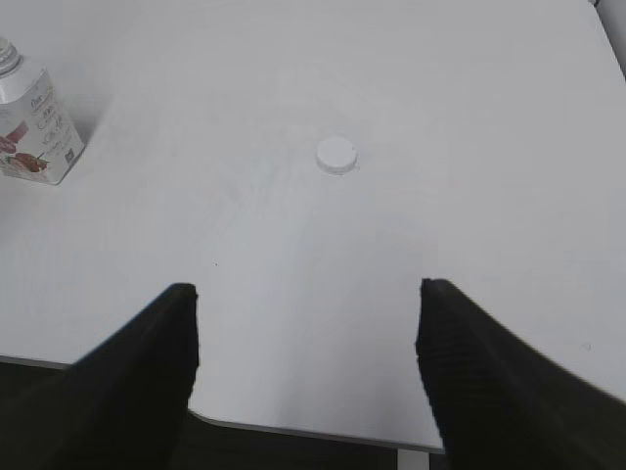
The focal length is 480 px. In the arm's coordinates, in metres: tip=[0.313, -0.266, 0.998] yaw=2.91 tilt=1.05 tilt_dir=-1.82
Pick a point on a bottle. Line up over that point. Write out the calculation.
Bottle: pixel (42, 146)
Where the gripper would land: (291, 469)
Offset right in the image ≈ -0.214 m
Offset up in the image ≈ 0.241 m
Image right, in the arm's axes = (cos(yaw), sin(yaw)) = (cos(2.91), sin(2.91)) = (-0.973, 0.230)
Image up, in the arm's axes = (-sin(yaw), cos(yaw)) = (-0.230, -0.973)
Move = offset right · image right + offset up · image up = -0.214 · (-0.973, 0.230) + 0.241 · (-0.230, -0.973) = (0.153, -0.284) m
Goal = tip + move = (0.313, -0.266) + (0.153, -0.284) = (0.466, -0.550) m
Distance to move = √(0.153² + (-0.284)²) = 0.323 m
Lined up already (within 0.02 m)? 0.323 ≥ 0.02, so no
